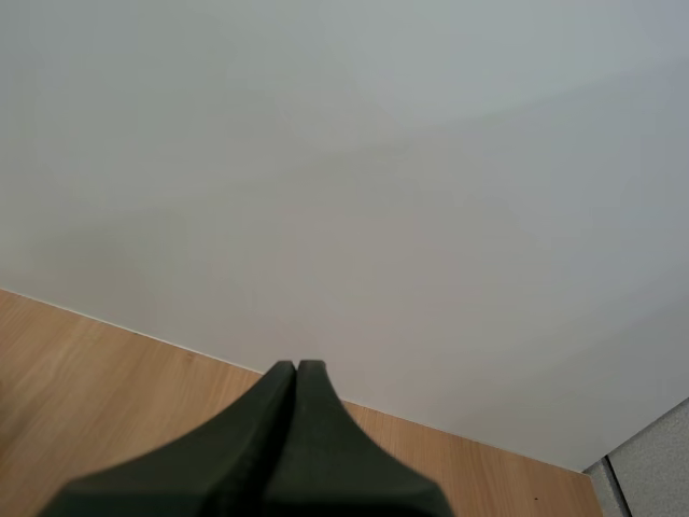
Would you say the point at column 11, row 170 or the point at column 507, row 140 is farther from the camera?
The point at column 11, row 170
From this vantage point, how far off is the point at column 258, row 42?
About 29.0 centimeters
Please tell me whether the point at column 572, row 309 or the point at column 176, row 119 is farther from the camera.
The point at column 572, row 309
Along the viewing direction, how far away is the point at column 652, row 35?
About 26.3 centimeters
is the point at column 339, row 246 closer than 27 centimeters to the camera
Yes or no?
No
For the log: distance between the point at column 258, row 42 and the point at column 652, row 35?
About 25.8 centimeters
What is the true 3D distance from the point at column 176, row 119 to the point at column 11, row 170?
About 17.9 centimeters
